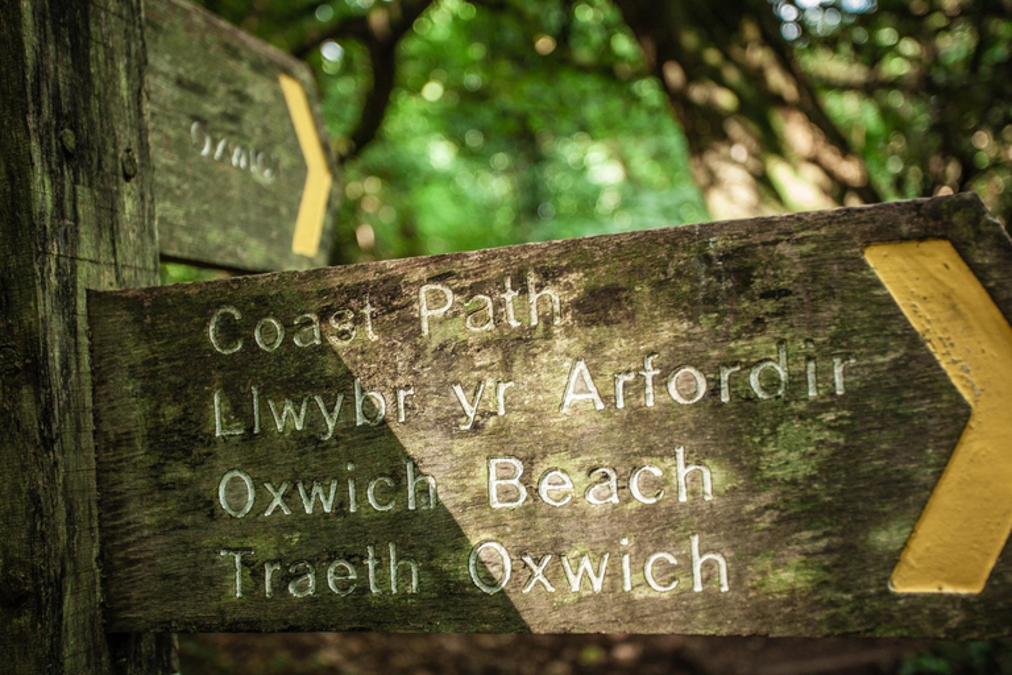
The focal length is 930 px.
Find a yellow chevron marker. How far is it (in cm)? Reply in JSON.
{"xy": [312, 170], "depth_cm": 59.4}
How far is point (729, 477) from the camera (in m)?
0.376
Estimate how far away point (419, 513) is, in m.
0.394
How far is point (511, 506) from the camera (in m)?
0.388
